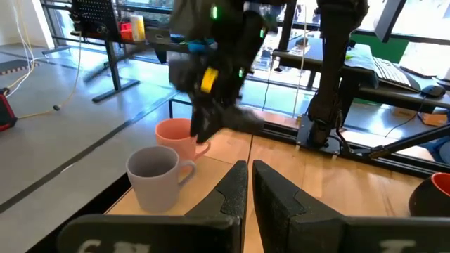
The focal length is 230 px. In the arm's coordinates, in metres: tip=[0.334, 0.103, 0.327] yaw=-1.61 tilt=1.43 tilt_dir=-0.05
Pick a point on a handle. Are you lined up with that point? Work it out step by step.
Handle: pixel (188, 162)
Going straight down, the gripper lands: below the picture
Offset right in the picture ≈ -0.077 m
Offset up in the picture ≈ 0.325 m
Picture right, in the arm's axes = (cos(yaw), sin(yaw)) = (cos(-1.61), sin(-1.61)) = (-0.039, -0.999)
Picture up, in the arm's axes = (-sin(yaw), cos(yaw)) = (0.999, -0.039)
Move = offset right × picture right + offset up × picture up = -0.077 × (-0.039, -0.999) + 0.325 × (0.999, -0.039) = (0.328, 0.064) m
Goal = tip + move = (0.334, 0.103) + (0.328, 0.064) = (0.662, 0.167) m
Distance to move = √(0.328² + 0.064²) = 0.334 m
Lined up (within 0.02 m)? 0.334 ≥ 0.02, so no
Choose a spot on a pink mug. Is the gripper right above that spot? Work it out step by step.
Pink mug: pixel (172, 130)
Going straight down, the gripper lands: below the picture
Offset right in the picture ≈ -0.117 m
Offset up in the picture ≈ 0.366 m
Picture right, in the arm's axes = (cos(yaw), sin(yaw)) = (cos(-1.61), sin(-1.61)) = (-0.039, -0.999)
Picture up, in the arm's axes = (-sin(yaw), cos(yaw)) = (0.999, -0.039)
Move = offset right × picture right + offset up × picture up = -0.117 × (-0.039, -0.999) + 0.366 × (0.999, -0.039) = (0.370, 0.103) m
Goal = tip + move = (0.334, 0.103) + (0.370, 0.103) = (0.704, 0.206) m
Distance to move = √(0.370² + 0.103²) = 0.384 m
Lined up (within 0.02 m)? 0.384 ≥ 0.02, so no
